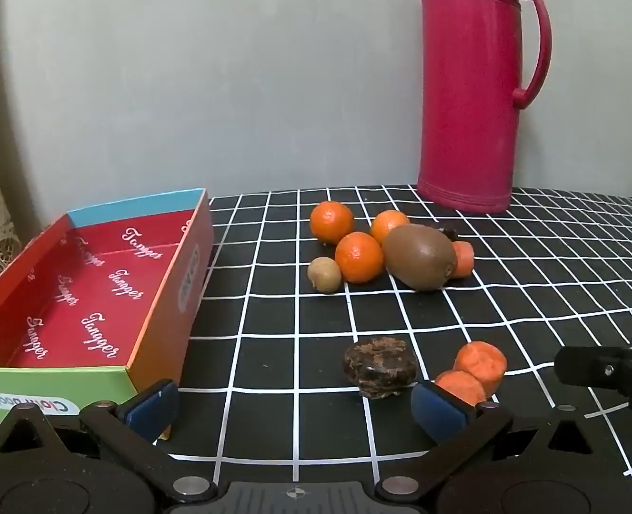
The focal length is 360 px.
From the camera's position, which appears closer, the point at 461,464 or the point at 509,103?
the point at 461,464

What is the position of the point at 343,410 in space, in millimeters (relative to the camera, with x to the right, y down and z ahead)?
(16, 84, 183)

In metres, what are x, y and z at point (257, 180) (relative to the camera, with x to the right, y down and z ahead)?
(-0.086, -0.116, 0.520)

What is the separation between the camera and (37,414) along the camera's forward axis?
67 millimetres

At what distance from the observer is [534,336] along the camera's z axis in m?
0.224

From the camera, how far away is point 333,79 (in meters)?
0.457

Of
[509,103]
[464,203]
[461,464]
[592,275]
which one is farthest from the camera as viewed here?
[464,203]

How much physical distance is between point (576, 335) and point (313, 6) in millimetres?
488

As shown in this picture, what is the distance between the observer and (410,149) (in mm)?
506

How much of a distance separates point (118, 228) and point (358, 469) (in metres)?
0.332

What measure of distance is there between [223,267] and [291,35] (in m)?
0.340

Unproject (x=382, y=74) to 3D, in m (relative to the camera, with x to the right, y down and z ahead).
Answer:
(0.097, -0.262, 0.454)

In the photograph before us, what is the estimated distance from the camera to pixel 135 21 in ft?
1.266

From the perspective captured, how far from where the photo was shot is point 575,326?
0.229 m

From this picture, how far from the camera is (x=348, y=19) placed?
0.414 metres

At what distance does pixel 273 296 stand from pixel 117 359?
12.9 centimetres

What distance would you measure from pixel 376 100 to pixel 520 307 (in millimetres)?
351

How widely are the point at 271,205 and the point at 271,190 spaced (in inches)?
3.62

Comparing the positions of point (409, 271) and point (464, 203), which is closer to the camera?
point (409, 271)

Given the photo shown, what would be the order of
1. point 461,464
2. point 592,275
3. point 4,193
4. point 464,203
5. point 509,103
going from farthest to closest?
point 4,193, point 464,203, point 509,103, point 592,275, point 461,464

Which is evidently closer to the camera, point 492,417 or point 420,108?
point 492,417

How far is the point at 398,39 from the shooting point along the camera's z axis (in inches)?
16.87

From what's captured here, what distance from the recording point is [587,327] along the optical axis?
0.747 ft
